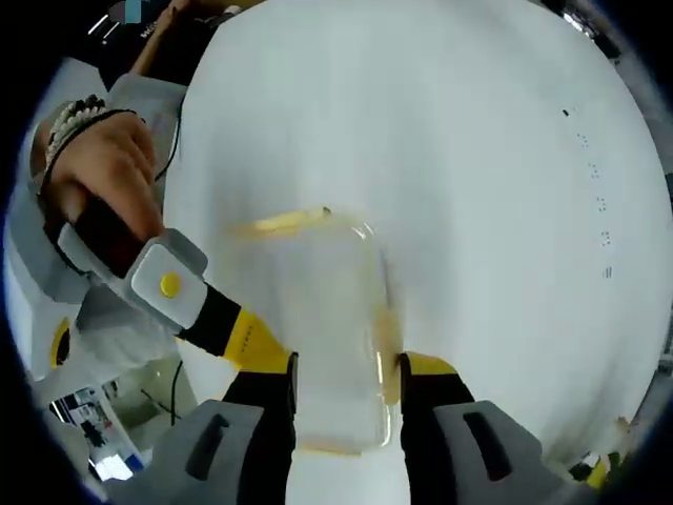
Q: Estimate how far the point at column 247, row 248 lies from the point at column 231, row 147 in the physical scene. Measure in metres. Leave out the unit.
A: 0.130
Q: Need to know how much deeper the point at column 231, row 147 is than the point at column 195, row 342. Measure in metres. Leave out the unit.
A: 0.144
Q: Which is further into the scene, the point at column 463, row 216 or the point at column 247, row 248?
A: point at column 247, row 248
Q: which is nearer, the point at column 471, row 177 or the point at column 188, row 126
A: point at column 471, row 177
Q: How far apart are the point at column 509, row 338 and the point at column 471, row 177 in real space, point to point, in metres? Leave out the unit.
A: 0.158
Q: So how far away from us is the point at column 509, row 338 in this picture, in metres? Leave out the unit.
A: 0.162
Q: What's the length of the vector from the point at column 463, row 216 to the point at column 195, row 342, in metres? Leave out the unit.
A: 0.208
